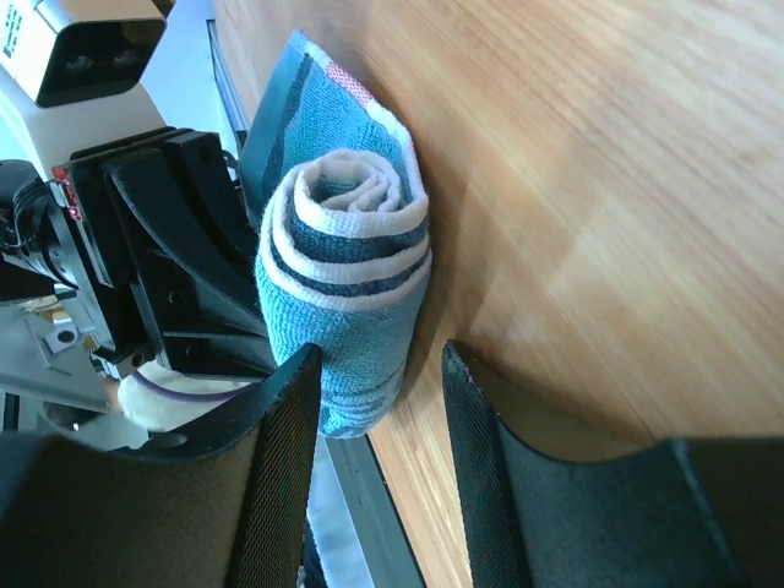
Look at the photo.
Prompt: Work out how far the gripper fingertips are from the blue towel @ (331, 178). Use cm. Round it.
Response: ~6 cm.

